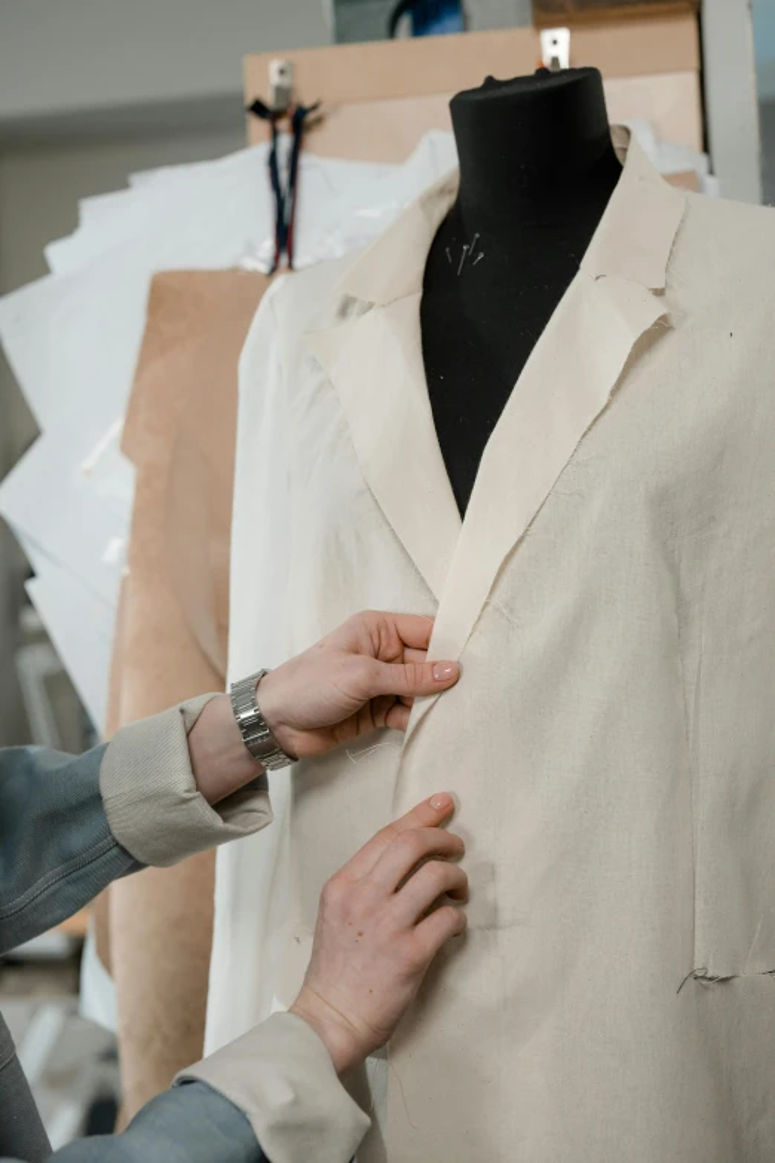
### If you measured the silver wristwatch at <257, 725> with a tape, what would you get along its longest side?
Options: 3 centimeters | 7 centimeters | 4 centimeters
7 centimeters

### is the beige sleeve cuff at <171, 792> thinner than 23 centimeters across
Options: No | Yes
Yes

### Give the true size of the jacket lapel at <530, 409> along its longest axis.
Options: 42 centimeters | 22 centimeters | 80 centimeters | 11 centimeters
42 centimeters

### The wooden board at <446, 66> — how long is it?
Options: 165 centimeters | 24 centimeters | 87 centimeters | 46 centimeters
46 centimeters

